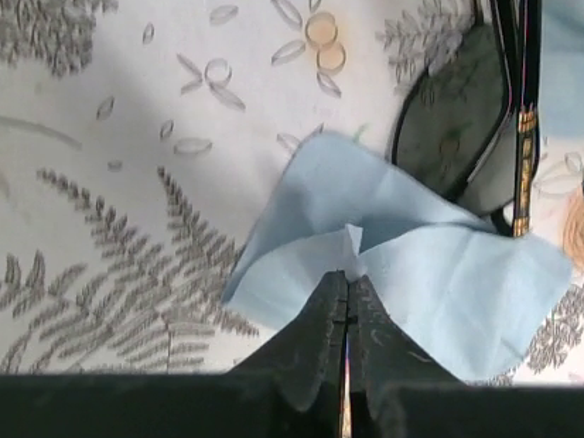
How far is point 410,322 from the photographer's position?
0.20 m

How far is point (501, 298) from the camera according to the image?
209 millimetres

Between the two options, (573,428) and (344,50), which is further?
(344,50)

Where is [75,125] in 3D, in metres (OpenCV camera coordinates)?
(-0.053, -0.023, 0.141)

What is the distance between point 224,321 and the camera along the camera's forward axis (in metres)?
0.17

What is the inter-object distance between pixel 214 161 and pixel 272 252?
33 millimetres

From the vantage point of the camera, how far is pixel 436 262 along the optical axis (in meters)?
0.19

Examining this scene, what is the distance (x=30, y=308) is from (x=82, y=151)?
4.4 centimetres

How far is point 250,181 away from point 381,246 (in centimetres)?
4.9

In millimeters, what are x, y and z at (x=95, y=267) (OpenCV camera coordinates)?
(-52, 13, 154)

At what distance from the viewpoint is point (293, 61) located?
0.15 metres

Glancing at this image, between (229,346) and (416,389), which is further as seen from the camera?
(229,346)

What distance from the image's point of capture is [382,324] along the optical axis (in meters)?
0.10

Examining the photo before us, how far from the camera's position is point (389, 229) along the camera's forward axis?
0.589 ft

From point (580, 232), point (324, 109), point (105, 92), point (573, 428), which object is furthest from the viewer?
point (580, 232)

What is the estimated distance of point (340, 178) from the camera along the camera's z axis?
0.558ft

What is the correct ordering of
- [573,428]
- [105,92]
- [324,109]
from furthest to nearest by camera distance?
[324,109], [105,92], [573,428]

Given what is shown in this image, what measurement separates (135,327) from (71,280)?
2.2 cm

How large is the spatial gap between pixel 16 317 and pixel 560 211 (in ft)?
0.62

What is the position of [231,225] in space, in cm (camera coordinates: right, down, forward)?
(-1.7, 0.2, 16.4)

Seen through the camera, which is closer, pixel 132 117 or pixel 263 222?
pixel 132 117

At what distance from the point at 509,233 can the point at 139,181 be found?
0.13m

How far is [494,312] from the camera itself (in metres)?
0.21
